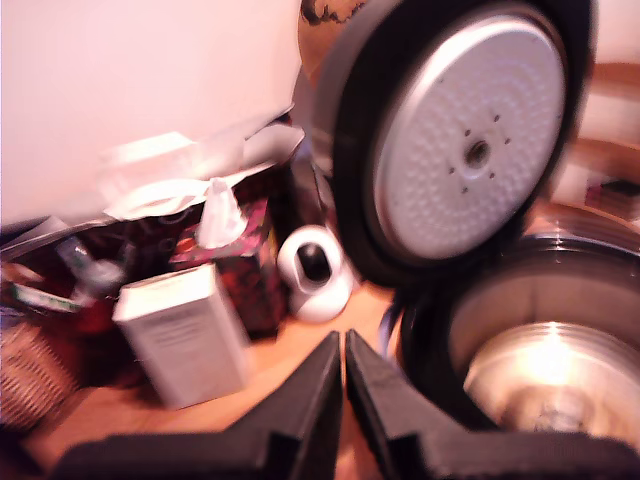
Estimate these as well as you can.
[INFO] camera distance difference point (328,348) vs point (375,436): 1.3 inches
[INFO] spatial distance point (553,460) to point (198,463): 1.6 inches
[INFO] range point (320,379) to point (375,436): 0.8 inches
